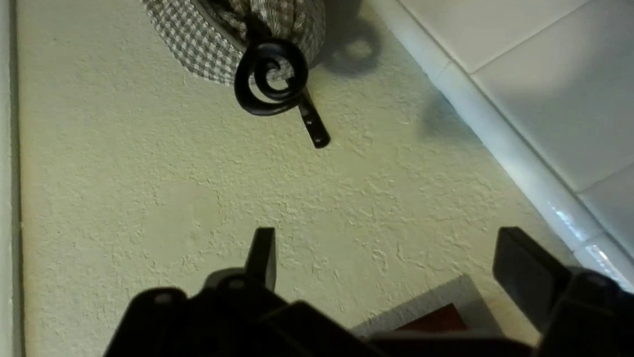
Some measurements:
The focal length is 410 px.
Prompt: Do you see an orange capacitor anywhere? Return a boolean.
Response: false

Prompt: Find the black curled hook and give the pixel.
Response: (x=271, y=76)

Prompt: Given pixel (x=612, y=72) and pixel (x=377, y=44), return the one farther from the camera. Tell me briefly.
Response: Probably pixel (x=377, y=44).

